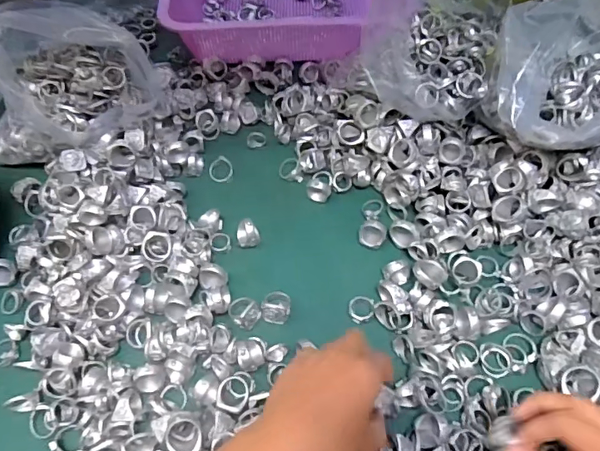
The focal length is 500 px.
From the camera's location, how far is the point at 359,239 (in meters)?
0.476

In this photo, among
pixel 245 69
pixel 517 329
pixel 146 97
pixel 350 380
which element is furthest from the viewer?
pixel 245 69

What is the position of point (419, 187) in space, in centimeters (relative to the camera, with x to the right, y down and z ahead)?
(11.4, -3.7, 47.6)

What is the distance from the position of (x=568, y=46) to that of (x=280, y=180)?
300mm

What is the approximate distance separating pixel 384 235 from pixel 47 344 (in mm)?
306

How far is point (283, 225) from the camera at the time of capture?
49.2 centimetres

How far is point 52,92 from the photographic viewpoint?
0.485 m

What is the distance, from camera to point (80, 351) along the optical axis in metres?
0.410

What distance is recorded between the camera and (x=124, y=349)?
42.4 cm

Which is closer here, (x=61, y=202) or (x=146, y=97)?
(x=61, y=202)

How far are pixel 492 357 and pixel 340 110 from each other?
283 millimetres

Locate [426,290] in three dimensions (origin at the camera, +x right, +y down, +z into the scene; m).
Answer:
(0.109, 0.056, 0.435)

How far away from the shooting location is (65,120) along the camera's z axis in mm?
454

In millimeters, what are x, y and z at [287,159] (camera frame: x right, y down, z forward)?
(-14, -72, 537)

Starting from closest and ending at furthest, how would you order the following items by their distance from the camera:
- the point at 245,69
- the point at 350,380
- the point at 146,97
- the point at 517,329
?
the point at 350,380 < the point at 517,329 < the point at 146,97 < the point at 245,69

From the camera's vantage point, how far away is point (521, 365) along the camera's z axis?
0.404 metres

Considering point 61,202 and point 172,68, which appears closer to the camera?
point 61,202

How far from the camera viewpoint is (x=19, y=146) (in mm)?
515

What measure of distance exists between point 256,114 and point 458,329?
1.021ft

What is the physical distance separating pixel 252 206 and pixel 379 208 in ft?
0.417

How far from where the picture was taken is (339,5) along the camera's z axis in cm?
67.8

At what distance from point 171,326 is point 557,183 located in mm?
376

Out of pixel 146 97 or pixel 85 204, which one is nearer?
pixel 85 204
